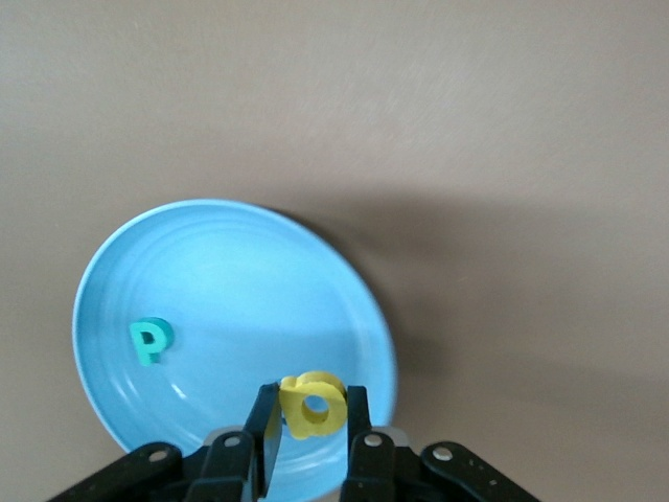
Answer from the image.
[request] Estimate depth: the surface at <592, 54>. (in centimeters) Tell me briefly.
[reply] Around 19.4 centimeters.
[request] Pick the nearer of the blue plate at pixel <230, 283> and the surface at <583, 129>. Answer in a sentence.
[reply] That's the surface at <583, 129>.
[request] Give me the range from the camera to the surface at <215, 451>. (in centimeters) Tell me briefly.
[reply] Approximately 11.2 centimeters.
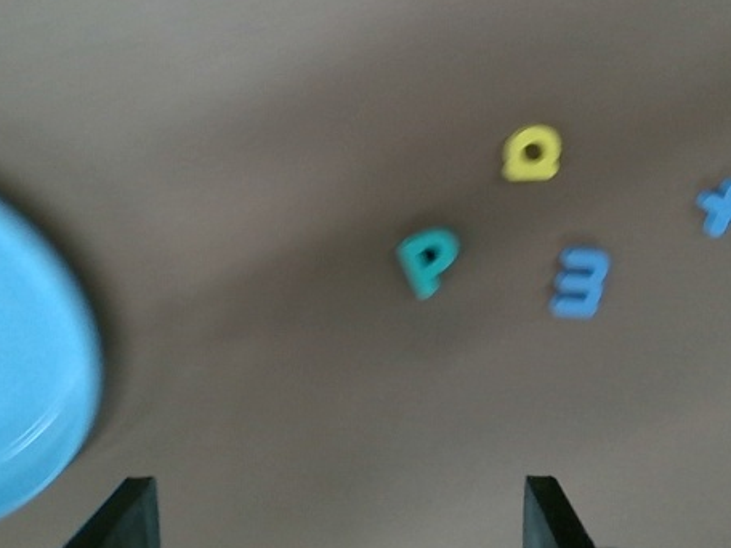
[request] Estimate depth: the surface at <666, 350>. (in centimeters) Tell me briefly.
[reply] Around 35.5 centimeters.
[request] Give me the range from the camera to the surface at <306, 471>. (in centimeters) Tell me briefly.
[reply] Approximately 35.7 centimeters.
